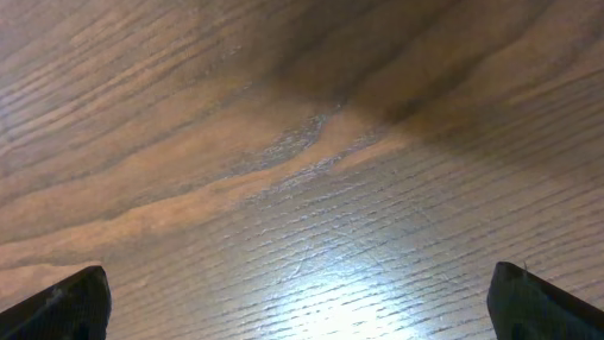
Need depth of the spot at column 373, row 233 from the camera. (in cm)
17.4 cm

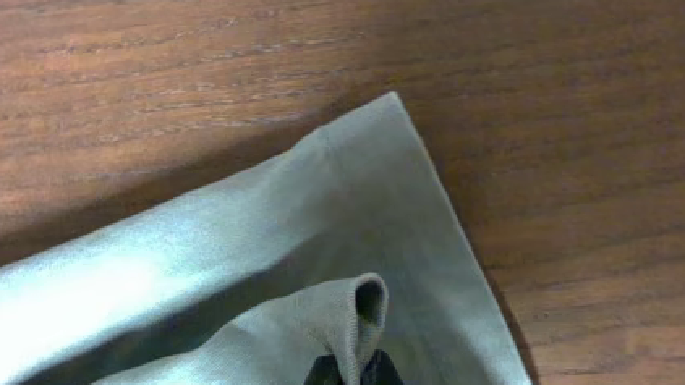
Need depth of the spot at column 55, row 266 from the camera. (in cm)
13.1 cm

